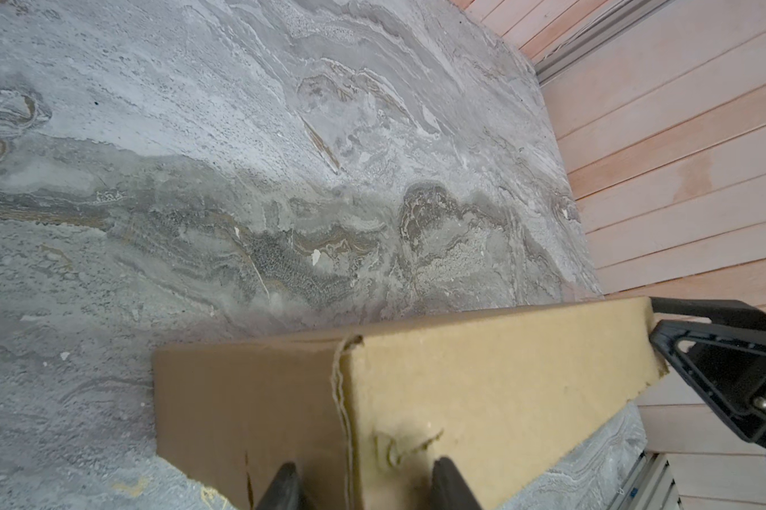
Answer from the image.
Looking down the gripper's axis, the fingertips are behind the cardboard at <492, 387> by 0.036 metres.
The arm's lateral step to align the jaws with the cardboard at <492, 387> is 0.044 metres to the right.
